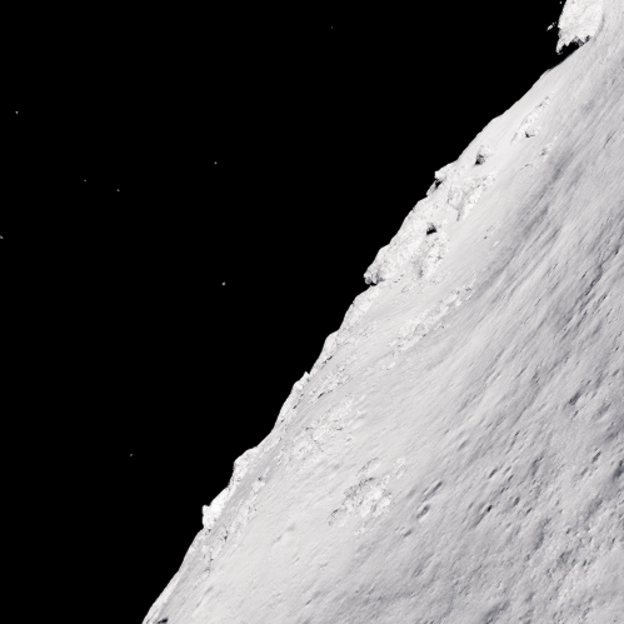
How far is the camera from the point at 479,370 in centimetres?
2117

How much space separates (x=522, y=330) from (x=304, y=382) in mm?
46176

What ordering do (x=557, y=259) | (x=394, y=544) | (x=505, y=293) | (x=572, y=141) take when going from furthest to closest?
(x=572, y=141), (x=505, y=293), (x=557, y=259), (x=394, y=544)

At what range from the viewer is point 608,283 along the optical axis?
15.3 meters

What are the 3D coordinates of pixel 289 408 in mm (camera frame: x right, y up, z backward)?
(-2900, -12887, -52398)

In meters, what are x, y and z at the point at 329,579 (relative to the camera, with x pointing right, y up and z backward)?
(0.80, -11.92, -17.12)

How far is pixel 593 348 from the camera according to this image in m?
13.2

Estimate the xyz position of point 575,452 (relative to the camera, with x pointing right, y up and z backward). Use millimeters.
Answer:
(7007, -3732, -10361)

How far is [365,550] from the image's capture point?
1658 centimetres

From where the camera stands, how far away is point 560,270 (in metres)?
20.8

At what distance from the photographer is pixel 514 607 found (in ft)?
27.7

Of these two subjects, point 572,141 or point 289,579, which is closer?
point 289,579

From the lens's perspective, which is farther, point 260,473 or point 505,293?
point 260,473

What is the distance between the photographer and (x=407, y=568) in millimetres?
13328

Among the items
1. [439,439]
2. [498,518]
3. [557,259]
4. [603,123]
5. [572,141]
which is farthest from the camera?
[572,141]

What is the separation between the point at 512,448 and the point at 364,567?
779cm

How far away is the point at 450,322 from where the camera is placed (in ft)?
107

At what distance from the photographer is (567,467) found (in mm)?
10240

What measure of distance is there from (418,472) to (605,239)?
13706mm

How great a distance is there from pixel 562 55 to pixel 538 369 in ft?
286

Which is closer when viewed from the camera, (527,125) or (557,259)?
(557,259)

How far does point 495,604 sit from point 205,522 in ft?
141

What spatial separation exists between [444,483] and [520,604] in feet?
23.8
